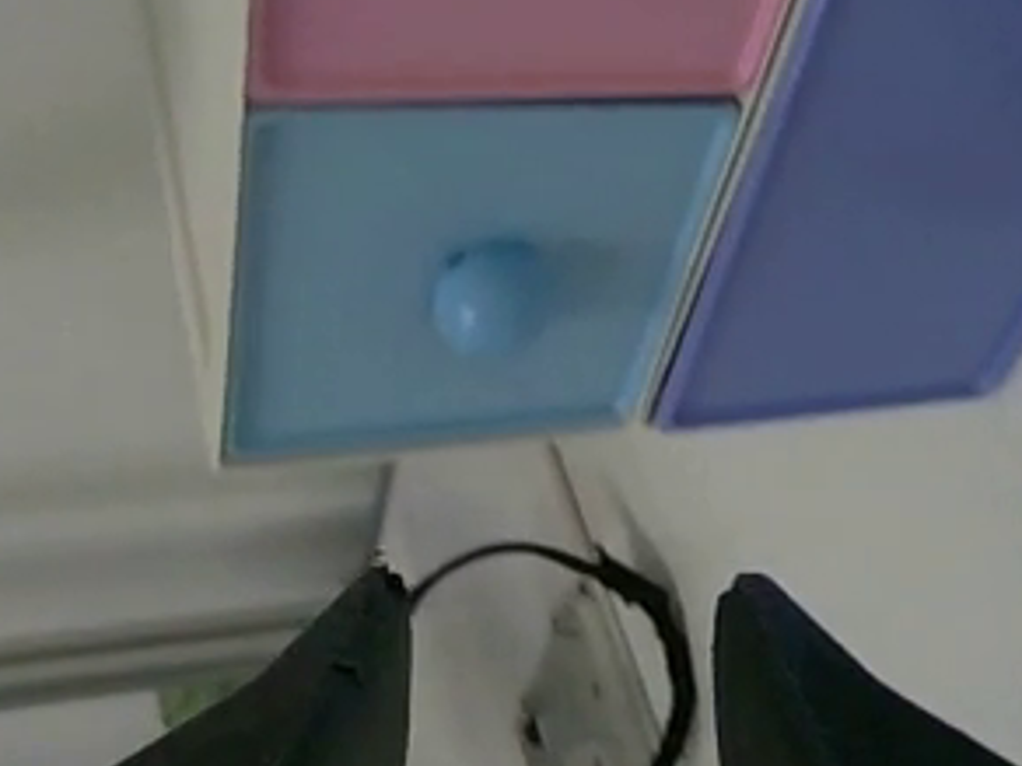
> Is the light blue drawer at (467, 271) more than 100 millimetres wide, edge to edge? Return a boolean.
False
